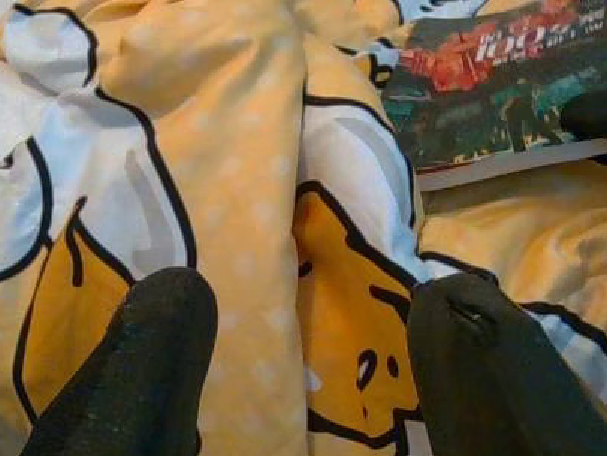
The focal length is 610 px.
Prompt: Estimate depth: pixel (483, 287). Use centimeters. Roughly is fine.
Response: 9

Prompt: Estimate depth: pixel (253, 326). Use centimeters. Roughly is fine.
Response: 28

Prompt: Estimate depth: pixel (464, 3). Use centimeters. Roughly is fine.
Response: 47

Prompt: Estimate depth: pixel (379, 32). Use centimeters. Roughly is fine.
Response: 45

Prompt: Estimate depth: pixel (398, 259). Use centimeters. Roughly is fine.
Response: 26

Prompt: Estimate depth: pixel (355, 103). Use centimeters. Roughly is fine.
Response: 31

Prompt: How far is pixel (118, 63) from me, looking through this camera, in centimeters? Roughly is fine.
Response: 32

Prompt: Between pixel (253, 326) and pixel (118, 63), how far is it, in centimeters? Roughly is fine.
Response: 16

